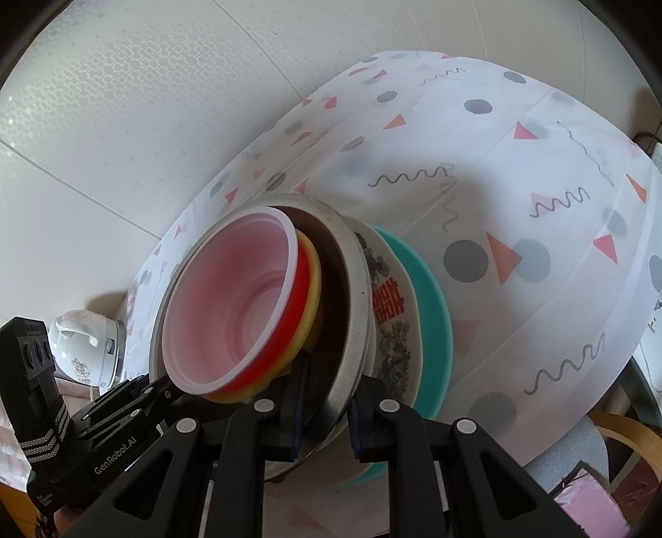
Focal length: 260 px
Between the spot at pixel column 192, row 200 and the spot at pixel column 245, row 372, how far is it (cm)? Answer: 41.6 centimeters.
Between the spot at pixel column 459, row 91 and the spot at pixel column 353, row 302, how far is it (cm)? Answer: 30.4 centimeters.
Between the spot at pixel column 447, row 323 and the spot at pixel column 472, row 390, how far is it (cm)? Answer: 4.5 centimeters.
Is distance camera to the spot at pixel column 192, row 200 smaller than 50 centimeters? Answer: Yes.
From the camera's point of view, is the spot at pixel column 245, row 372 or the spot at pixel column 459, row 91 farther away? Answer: The spot at pixel column 459, row 91.
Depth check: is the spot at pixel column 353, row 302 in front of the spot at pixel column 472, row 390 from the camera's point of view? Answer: Yes.
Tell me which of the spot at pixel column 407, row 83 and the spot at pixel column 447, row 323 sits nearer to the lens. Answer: The spot at pixel column 447, row 323.
